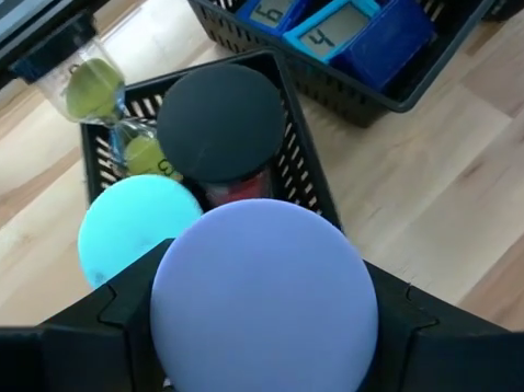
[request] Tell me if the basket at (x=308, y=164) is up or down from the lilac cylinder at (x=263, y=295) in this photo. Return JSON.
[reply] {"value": "up"}
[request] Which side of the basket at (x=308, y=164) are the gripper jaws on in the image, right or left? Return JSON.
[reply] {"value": "left"}
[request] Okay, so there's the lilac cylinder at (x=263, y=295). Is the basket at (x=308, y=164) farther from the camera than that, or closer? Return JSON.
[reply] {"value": "farther"}
